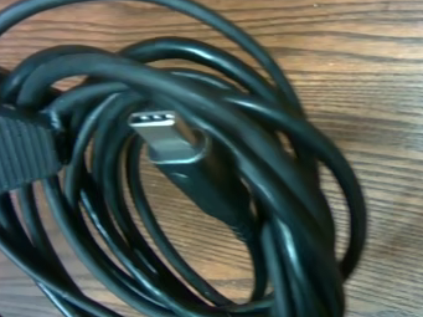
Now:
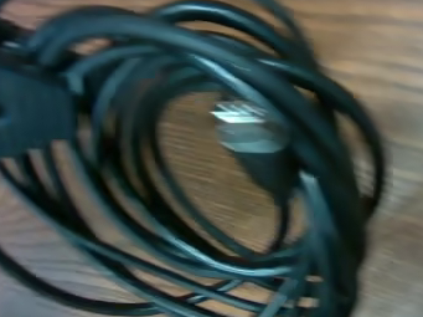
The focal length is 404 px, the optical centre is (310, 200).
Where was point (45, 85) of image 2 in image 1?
moved
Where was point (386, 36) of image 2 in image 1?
[335, 5]
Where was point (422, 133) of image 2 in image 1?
[381, 104]
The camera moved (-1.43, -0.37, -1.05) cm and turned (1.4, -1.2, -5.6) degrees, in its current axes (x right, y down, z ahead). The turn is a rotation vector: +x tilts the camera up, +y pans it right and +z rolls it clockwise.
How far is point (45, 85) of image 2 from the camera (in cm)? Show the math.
Match in image 1: it moved, so can't triangulate
Estimated depth: about 9.4 cm
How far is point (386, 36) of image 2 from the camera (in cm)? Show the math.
Match in image 1: (335, 5)
Lens distortion: small
With the camera's turn undone = (335, 5) rotated by (-1.4, 1.2, 5.6) degrees = (361, 20)
Shift in x = 361 - 386 = -25 px
Pixels from centre = 361 - 310 = 51 px
Depth = (focal length * move right - pixels from centre * move ahead) / shift = (404 * (-1.43) - 51 * (-1.05)) / (-25) = (-577.72 - (-53.55)) / (-25) = -524.17 / (-25) = 21.0 cm
